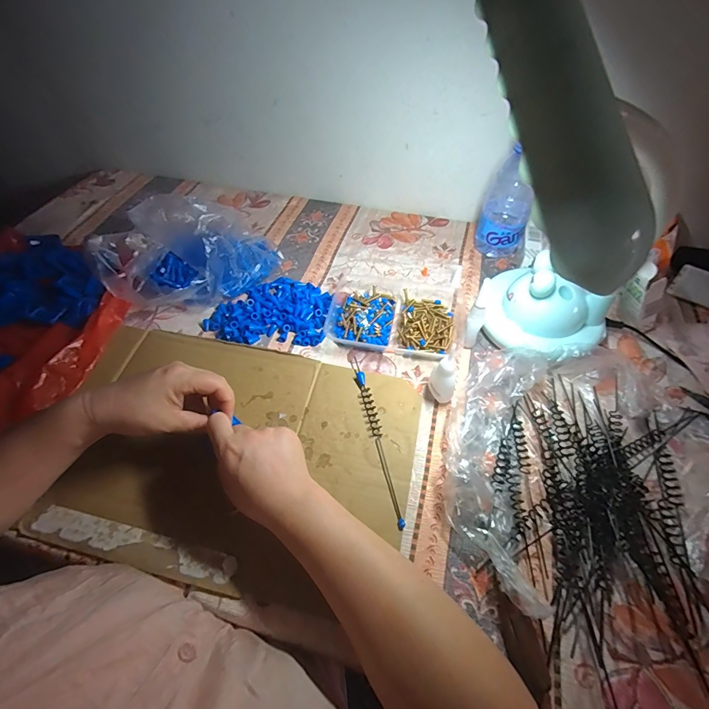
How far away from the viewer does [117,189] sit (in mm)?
715

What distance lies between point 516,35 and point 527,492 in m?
0.36

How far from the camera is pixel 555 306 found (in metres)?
0.43

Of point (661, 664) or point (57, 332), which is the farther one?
point (57, 332)

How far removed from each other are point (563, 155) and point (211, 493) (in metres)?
0.40

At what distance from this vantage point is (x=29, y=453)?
32.5 centimetres

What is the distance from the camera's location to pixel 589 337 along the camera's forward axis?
1.462ft

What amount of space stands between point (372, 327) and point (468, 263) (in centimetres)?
20.2

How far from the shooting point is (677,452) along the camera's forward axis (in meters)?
0.39

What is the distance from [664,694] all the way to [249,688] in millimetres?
309

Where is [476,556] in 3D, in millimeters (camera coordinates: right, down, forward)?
(111, 184, 340)

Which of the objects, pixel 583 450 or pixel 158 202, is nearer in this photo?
pixel 583 450

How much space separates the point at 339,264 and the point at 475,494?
0.37 meters

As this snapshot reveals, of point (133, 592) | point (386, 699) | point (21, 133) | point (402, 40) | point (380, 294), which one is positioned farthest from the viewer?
point (21, 133)

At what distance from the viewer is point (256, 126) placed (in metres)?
0.75

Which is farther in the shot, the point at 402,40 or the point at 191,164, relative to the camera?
the point at 191,164

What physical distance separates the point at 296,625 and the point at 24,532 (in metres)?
0.28

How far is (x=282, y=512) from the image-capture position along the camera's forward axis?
1.034 feet

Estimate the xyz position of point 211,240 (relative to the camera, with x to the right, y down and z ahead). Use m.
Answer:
(-0.172, -0.137, 0.450)

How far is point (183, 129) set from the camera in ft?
2.42

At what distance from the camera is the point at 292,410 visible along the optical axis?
0.43 meters

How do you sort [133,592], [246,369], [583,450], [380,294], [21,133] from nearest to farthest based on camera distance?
[133,592]
[583,450]
[246,369]
[380,294]
[21,133]

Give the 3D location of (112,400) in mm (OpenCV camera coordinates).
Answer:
(-218, 41, 337)
